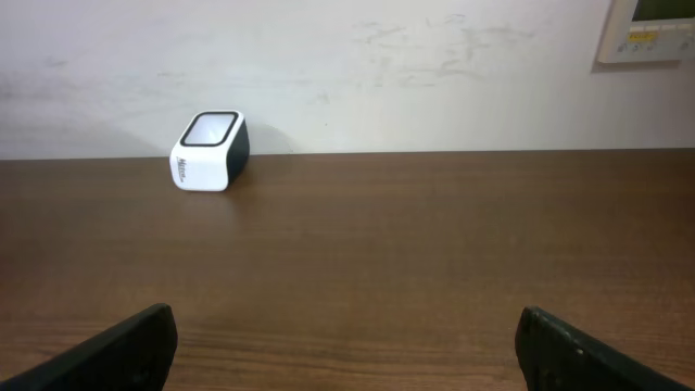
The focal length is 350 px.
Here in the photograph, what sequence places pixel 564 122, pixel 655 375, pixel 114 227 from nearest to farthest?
pixel 655 375, pixel 114 227, pixel 564 122

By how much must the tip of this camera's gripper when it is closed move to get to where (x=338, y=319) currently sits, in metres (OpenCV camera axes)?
(-0.005, 0.075, 0.212)

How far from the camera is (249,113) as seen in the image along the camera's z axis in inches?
24.39

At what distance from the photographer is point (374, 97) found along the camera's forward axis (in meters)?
0.59

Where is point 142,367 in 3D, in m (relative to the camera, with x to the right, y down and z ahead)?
(-0.047, 0.040, 0.081)

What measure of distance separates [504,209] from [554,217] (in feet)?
0.19

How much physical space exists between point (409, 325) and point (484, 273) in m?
0.10

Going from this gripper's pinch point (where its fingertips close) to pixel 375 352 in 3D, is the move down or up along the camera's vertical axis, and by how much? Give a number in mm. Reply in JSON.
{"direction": "down", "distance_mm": 90}

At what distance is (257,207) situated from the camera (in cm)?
48.2

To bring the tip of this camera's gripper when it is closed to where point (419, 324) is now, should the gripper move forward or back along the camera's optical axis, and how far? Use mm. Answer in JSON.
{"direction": "forward", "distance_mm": 203}

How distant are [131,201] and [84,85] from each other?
0.875 ft

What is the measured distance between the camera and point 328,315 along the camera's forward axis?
311 mm

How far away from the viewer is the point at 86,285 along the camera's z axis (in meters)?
0.36

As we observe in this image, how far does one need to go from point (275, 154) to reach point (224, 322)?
383 millimetres

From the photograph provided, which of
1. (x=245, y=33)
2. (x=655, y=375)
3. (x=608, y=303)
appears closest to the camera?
(x=655, y=375)

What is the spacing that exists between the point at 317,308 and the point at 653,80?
63.3cm

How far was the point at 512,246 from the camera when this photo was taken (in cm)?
38.3

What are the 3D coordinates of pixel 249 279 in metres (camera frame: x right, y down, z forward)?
(-0.097, 0.087, 0.358)

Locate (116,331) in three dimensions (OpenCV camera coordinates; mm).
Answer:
(-48, 29, 74)

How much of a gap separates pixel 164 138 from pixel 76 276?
0.34m

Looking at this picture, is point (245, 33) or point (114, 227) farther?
point (245, 33)

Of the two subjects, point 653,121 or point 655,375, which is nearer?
point 655,375

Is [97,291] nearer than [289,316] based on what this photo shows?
No

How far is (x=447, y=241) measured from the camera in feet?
1.30

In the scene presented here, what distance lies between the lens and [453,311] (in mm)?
308

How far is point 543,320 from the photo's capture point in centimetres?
8.3

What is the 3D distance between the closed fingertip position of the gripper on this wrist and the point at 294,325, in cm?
22.7
